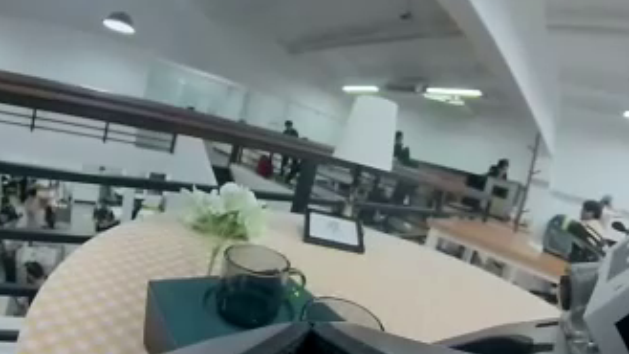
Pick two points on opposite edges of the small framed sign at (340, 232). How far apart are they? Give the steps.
Physical size ≈ 14.0 cm
Edges: (305, 225), (362, 237)
Apparent size = √((362 − 305)² + (237 − 225)²) = 58 px
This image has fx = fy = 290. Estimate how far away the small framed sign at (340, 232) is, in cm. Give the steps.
Distance = focal length × physical size / apparent size = 290 × 14.0 / 58 = 70.0 cm
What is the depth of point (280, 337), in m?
0.092
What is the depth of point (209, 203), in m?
0.527
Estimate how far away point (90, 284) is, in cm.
27.4
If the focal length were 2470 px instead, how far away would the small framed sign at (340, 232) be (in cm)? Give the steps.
Distance = focal length × physical size / apparent size = 2470 × 14.0 / 58 = 596.2 cm
